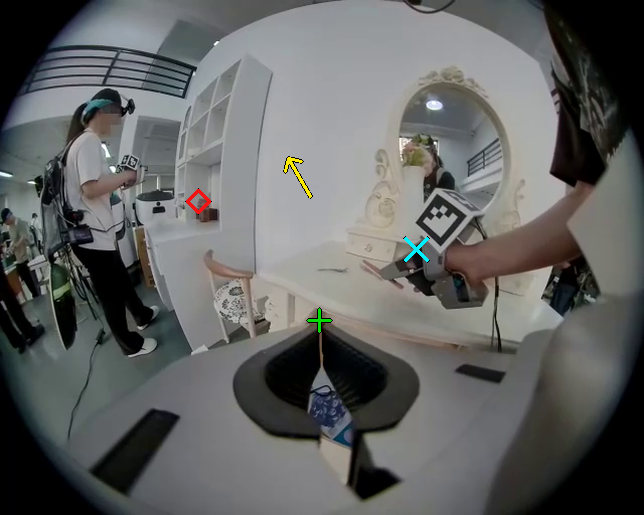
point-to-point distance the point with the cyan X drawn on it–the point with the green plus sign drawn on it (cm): 26.3
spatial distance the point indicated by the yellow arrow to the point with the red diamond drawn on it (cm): 98.0
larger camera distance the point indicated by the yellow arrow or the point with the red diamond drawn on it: point with the red diamond drawn on it
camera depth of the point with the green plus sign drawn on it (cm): 34.7
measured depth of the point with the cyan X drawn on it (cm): 21.2
